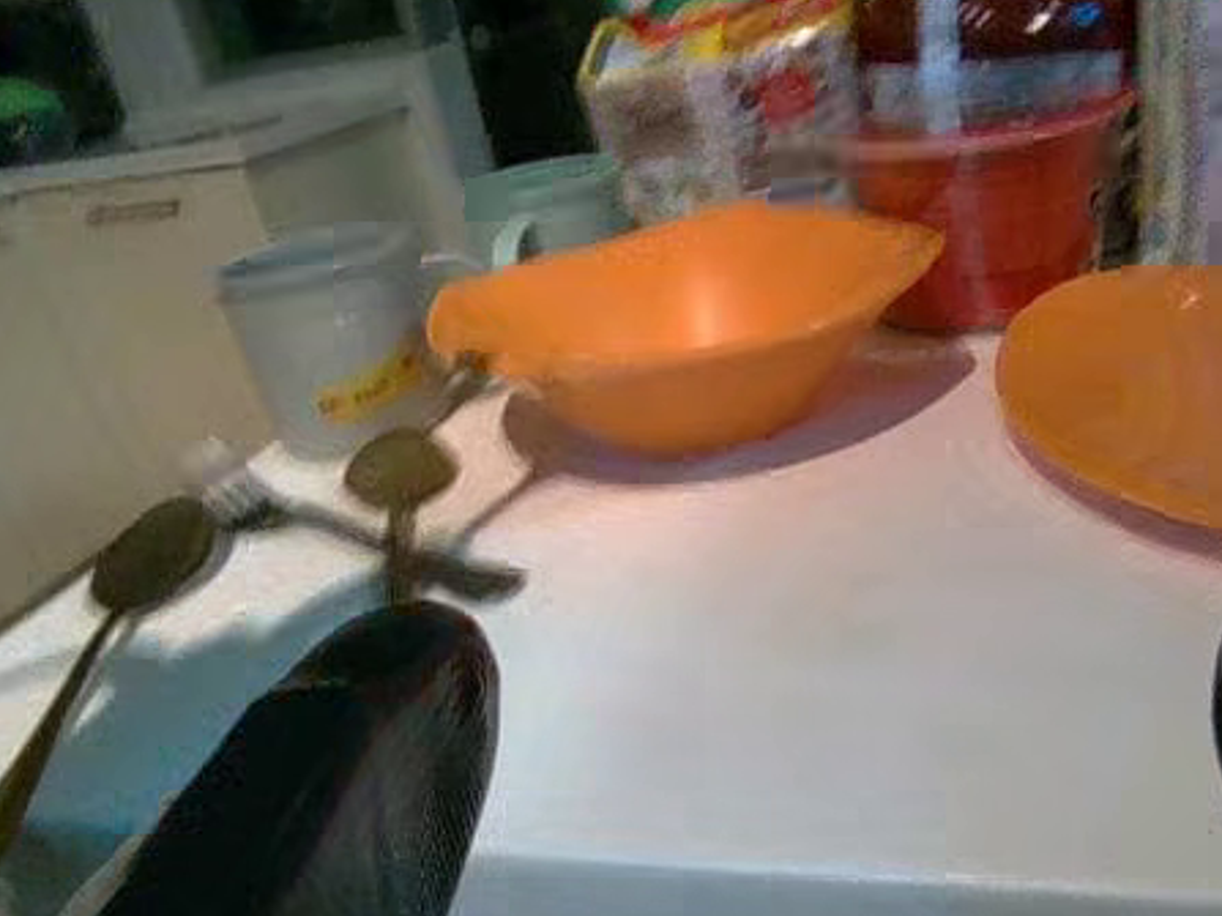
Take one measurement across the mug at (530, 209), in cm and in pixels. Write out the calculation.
Actual size ≈ 7.0 cm
Edges: (469, 226), (620, 186)
Apparent size = √((620 − 469)² + (226 − 186)²) = 156 px
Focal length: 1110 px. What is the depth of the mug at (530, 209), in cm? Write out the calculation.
Distance from the camera = focal length × actual size / apparent size = 1110 × 7.0 / 156 = 49.8 cm
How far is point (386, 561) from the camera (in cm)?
36.3
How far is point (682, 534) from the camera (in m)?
0.352
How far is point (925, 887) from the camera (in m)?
0.212
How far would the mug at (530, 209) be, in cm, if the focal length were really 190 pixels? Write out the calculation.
Distance from the camera = focal length × actual size / apparent size = 190 × 7.0 / 156 = 8.5 cm
